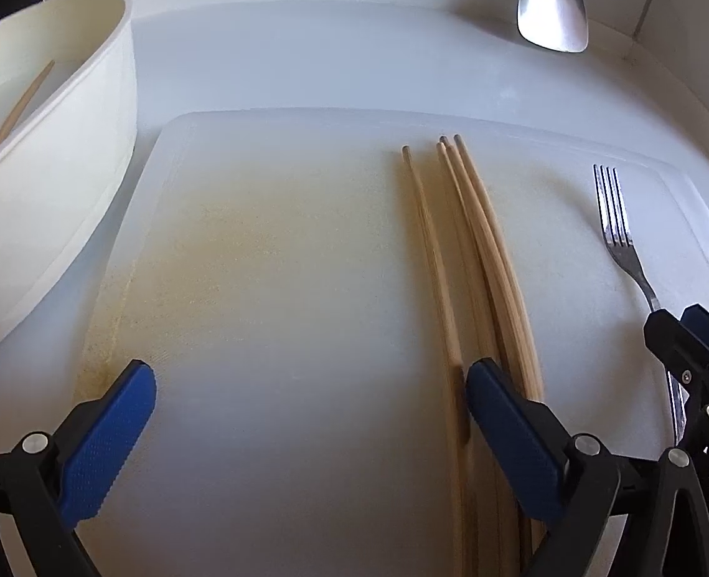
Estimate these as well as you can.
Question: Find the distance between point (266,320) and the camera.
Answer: The estimated depth of point (266,320) from the camera is 0.129 meters.

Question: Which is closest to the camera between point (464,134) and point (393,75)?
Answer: Comparing how far point (464,134) and point (393,75) are from the camera, the nearer is point (464,134).

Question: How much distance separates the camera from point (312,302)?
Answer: Point (312,302) sits 0.134 meters from the camera.

